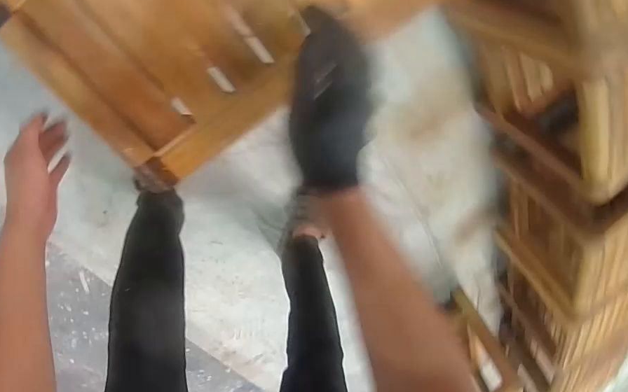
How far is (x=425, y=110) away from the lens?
3.447 feet

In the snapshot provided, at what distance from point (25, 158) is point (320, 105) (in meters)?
0.29

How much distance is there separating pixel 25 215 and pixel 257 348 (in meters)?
1.12

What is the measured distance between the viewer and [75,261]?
0.98 m

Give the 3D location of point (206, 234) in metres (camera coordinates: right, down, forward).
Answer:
(-0.267, 0.097, 1.051)

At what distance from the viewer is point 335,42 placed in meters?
0.35

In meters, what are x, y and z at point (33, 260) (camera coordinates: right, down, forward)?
(-0.262, 0.061, 0.343)

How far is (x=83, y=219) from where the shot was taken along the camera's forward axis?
924mm

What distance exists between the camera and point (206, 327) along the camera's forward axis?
122.1cm

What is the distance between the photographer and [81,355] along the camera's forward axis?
1115 mm

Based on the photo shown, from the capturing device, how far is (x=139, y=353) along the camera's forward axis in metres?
0.49

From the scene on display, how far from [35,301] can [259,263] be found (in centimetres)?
83.1

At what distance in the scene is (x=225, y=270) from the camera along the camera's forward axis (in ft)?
3.70

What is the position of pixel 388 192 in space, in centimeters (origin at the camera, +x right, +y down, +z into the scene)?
(20.0, -1.1, 114.0)

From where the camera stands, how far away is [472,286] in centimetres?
146.9
